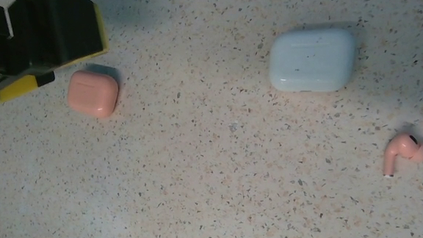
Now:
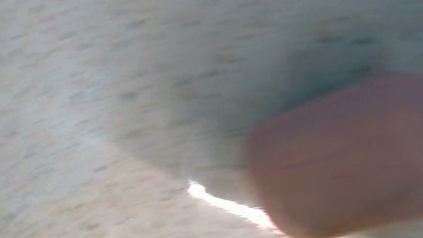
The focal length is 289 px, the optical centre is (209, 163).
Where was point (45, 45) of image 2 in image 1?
[106, 172]
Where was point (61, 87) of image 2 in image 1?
[111, 190]
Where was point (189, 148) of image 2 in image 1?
[165, 215]
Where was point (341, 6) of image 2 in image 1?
[213, 161]
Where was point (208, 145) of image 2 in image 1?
[173, 213]
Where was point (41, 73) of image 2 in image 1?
[103, 184]
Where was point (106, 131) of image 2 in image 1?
[130, 209]
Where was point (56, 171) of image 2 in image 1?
[104, 231]
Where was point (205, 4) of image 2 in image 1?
[170, 159]
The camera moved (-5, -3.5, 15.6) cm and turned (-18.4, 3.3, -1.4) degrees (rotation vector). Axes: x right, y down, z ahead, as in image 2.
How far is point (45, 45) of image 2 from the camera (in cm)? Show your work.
Match in image 1: (106, 172)
Lens distortion: small
Corrected for the turn = (106, 172) rotated by (18.4, -3.3, 1.4) degrees = (83, 73)
Disparity in x = 83 − 45 = 38 px
Pixels from centre = 83 − 209 = -126 px
Depth = (focal length × move right − pixels from centre × move ahead) ÷ disparity = (289 × (-5) − (-126) × 15.6) ÷ 38 = (-1445 − (-1965.6)) ÷ 38 = 520.6 ÷ 38 = 13.7 cm
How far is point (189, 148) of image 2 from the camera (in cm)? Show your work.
Match in image 1: (165, 215)
Lens distortion: small
Corrected for the turn = (165, 215) rotated by (18.4, -3.3, 1.4) degrees = (148, 120)
Disparity in x = 148 − 189 = -41 px
Pixels from centre = 148 − 209 = -61 px
Depth = (focal length × move right − pixels from centre × move ahead) ÷ disparity = (289 × (-5) − (-61) × 15.6) ÷ (-41) = (-1445 − (-951.6)) ÷ (-41) = -493.4 ÷ (-41) = 12.0 cm
